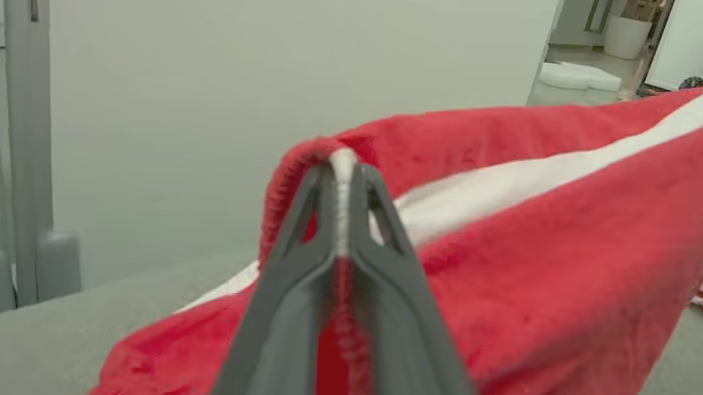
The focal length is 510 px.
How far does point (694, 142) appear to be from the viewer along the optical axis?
6.61 inches

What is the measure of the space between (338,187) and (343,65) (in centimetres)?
64.6

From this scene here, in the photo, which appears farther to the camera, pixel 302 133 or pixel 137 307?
pixel 302 133

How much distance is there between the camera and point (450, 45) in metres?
0.851

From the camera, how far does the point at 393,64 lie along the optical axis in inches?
30.77

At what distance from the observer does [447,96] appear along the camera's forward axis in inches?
35.66

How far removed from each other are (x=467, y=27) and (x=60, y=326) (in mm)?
787

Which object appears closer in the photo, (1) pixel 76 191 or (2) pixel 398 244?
(2) pixel 398 244

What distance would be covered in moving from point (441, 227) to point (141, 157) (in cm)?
51.7

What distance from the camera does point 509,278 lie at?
135 mm

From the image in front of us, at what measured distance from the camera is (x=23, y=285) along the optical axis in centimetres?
54.9

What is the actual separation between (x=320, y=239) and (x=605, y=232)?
0.327 feet

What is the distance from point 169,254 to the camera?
659 mm

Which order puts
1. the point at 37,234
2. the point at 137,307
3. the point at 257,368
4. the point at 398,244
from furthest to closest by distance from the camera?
the point at 37,234 > the point at 137,307 > the point at 398,244 > the point at 257,368

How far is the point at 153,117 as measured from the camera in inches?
21.93

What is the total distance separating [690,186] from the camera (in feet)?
0.531

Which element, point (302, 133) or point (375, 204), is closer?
point (375, 204)

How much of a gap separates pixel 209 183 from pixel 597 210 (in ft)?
1.852

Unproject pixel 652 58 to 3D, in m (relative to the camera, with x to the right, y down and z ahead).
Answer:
(2.000, -0.930, 3.332)

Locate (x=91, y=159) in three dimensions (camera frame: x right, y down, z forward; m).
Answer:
(-0.285, -0.042, 0.533)

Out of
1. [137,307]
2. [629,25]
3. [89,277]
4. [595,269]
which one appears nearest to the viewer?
[595,269]

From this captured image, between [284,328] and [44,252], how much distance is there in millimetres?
583

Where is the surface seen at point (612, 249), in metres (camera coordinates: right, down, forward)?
(0.073, 0.014, 0.146)
